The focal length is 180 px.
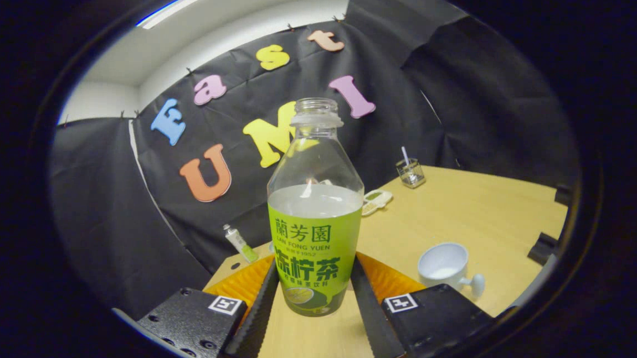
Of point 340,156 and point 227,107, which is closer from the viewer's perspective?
point 340,156

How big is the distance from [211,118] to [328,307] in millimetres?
1016

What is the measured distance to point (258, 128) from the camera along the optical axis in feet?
2.671

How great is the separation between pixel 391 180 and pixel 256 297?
0.899m

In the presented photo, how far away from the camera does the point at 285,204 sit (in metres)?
0.091

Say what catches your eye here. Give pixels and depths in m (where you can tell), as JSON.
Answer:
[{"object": "white cup", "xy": [445, 266]}, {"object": "black cloth wall", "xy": [122, 231]}, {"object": "small tube", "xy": [241, 243], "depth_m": 0.595}, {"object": "bottle", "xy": [314, 213], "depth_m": 0.087}, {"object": "desk", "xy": [483, 213]}]

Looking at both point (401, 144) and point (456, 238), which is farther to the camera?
point (401, 144)

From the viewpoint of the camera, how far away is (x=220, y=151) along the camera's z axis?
0.799 metres

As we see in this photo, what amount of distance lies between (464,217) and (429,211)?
0.124 metres

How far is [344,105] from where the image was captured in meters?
0.825

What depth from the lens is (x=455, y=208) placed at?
345 mm

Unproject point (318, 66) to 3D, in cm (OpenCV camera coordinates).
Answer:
(0.1, -70.3, 78.2)

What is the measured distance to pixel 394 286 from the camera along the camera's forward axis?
7.9 centimetres

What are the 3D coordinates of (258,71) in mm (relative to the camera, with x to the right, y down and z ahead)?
(-322, -682, 765)

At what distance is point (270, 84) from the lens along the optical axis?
78.2 cm

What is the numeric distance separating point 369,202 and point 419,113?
0.685 metres

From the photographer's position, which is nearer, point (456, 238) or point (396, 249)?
point (456, 238)

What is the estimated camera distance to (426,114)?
83.3 cm
